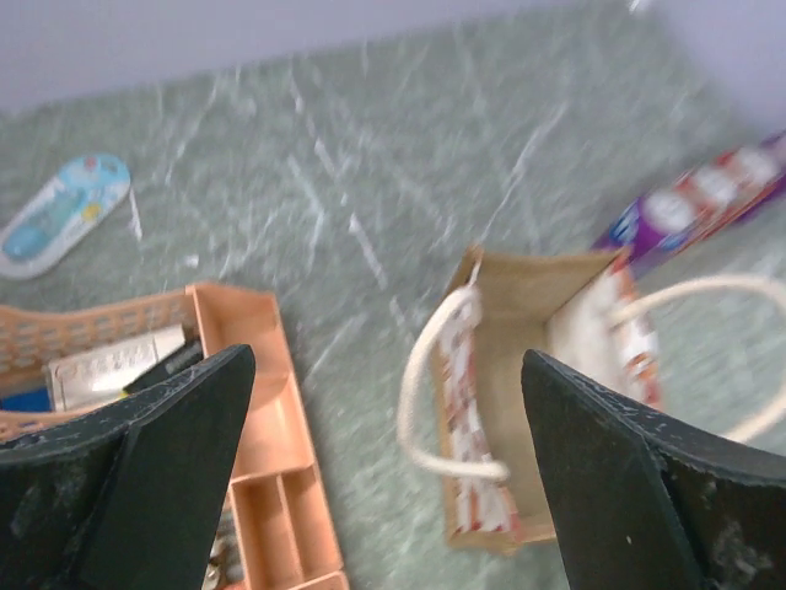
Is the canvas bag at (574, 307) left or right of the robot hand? Right
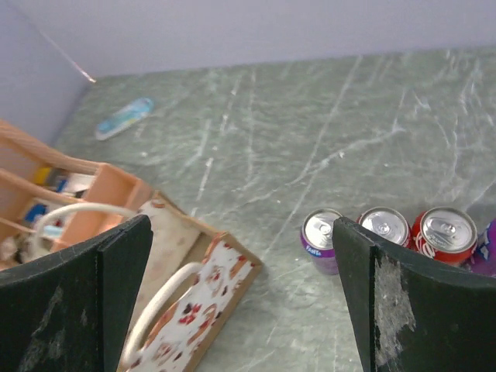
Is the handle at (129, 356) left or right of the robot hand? Left
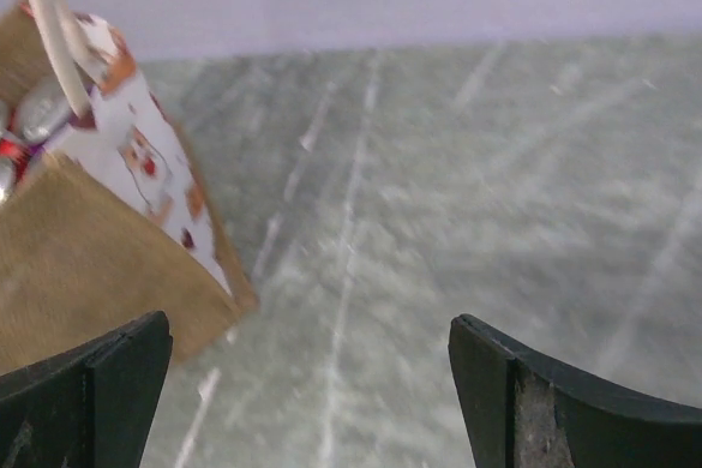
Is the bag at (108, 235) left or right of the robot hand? Left
